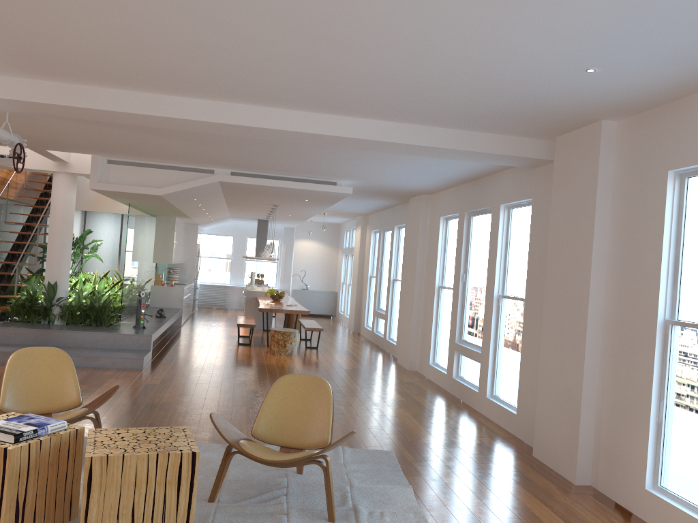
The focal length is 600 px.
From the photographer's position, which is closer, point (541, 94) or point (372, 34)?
point (372, 34)

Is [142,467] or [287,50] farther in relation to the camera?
[287,50]

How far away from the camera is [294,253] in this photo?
692 inches

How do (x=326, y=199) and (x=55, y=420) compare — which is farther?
(x=326, y=199)

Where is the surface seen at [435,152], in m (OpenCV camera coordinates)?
(0.79, -0.99, 5.52)

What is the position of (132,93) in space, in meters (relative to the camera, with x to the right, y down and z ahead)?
(-1.73, -1.34, 4.82)

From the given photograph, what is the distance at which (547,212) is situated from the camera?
5.61m

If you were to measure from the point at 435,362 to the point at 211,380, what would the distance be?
10.4 feet

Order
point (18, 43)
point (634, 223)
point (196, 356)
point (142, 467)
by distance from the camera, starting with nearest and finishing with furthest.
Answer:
point (142, 467)
point (18, 43)
point (634, 223)
point (196, 356)

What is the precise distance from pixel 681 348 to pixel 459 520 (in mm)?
1805

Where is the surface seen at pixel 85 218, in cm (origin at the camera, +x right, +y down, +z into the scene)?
(-562, -92, 1291)

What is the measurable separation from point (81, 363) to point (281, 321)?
7.81 m

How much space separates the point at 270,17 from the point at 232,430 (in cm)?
251

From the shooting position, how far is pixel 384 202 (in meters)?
10.8

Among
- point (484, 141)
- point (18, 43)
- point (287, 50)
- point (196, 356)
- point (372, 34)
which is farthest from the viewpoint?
point (196, 356)

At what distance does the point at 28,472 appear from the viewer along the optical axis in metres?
3.08

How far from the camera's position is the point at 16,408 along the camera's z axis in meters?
4.33

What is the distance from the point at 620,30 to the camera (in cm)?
298

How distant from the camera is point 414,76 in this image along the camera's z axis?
392cm

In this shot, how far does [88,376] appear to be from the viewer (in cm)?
711

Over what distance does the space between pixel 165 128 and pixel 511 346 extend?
4019 millimetres

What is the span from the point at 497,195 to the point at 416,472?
3372 millimetres

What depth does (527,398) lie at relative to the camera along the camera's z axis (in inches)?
225
